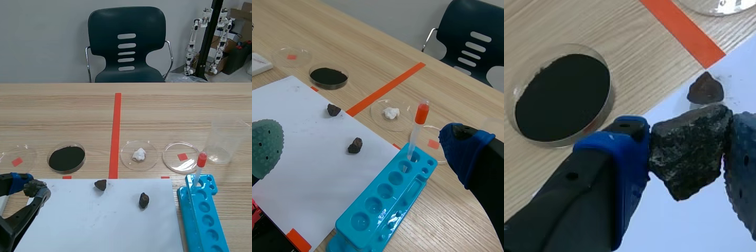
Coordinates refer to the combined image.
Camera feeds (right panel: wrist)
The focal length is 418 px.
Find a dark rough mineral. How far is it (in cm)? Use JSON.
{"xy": [692, 150], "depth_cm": 13.5}
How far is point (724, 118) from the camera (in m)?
0.138
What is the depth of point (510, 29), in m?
0.379
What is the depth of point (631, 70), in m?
0.330
